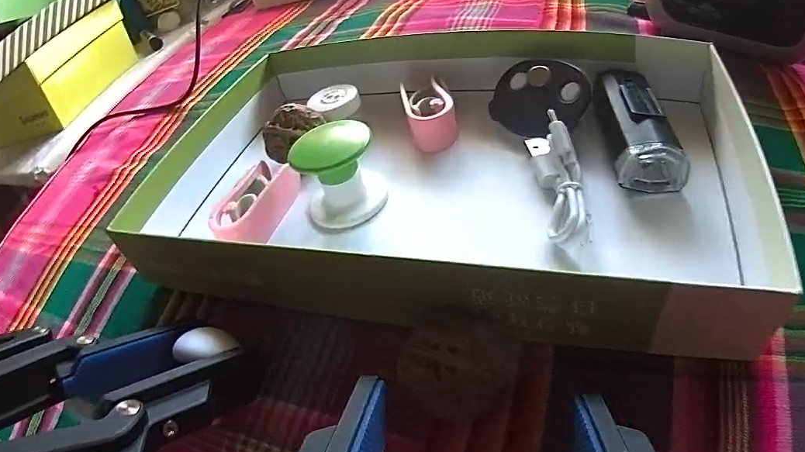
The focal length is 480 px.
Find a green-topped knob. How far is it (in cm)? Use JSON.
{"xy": [351, 194], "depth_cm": 18.0}
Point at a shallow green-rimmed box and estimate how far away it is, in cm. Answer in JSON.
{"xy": [649, 257], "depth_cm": 15.6}
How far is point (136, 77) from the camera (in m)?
0.40
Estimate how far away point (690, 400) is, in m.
0.12
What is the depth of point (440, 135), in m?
0.20
